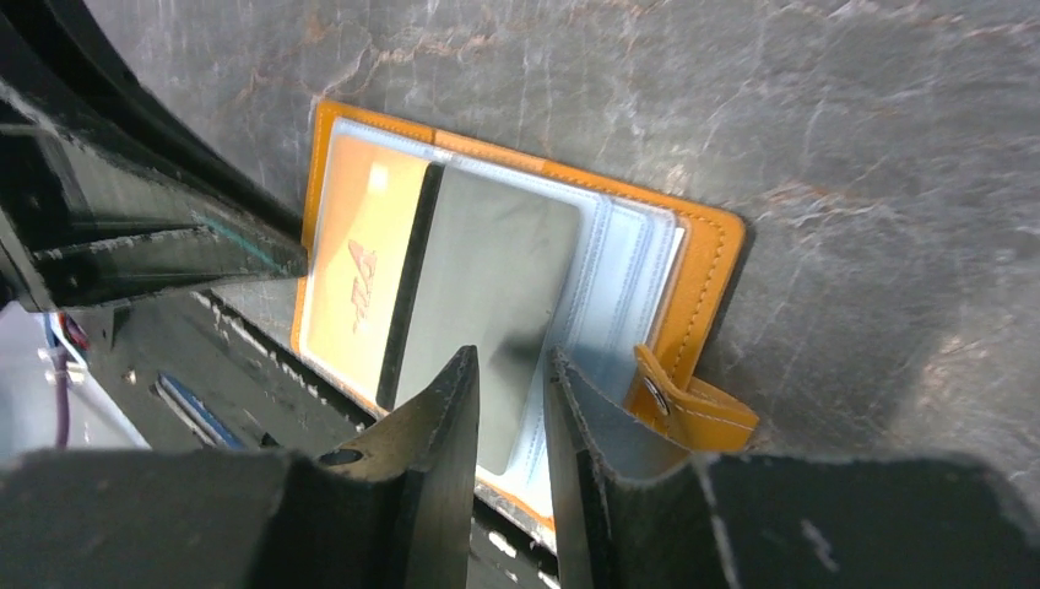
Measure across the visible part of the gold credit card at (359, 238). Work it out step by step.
Actual size ~ 8.8 cm
Opposite edges: (329, 372), (381, 147)
Size in pixels = sqrt((381 - 329)**2 + (372 - 147)**2) = 231 px
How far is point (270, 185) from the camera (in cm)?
23.7
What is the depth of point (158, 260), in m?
0.18
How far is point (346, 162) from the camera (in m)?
0.19
